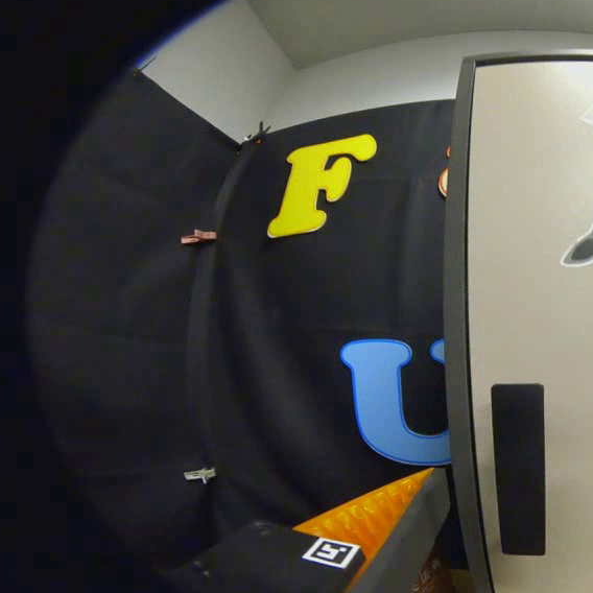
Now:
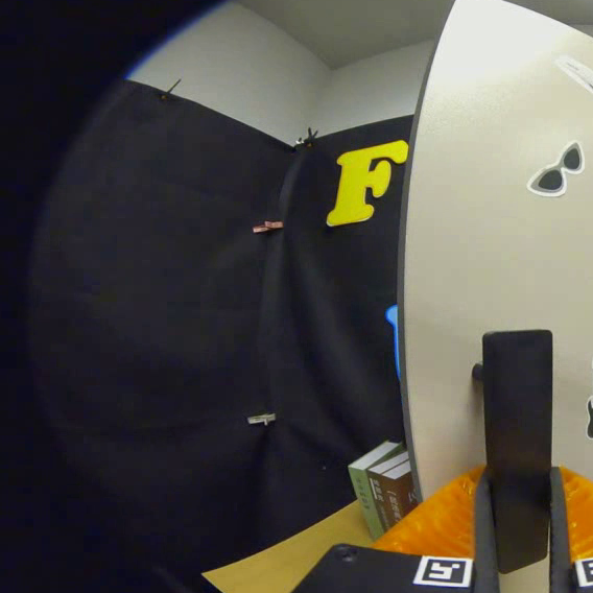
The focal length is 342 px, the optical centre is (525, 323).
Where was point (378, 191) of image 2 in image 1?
[333, 194]
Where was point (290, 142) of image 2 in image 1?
[238, 138]
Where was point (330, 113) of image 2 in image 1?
[288, 109]
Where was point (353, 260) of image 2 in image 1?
[296, 282]
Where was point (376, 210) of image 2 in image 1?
[329, 218]
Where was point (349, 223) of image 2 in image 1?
[293, 235]
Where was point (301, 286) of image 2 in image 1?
[235, 312]
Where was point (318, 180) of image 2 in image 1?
[263, 182]
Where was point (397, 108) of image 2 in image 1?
[366, 102]
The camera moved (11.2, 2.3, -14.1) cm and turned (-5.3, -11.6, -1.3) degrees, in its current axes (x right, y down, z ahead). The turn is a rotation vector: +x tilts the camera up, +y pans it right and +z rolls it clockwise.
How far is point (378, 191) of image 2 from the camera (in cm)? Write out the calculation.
In image 1: (333, 194)
Lens distortion: too large to triangulate
Depth by eye ≈ 83.5 cm
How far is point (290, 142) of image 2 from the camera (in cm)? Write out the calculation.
In image 1: (238, 138)
Lens distortion: too large to triangulate
Depth by eye ≈ 88.2 cm
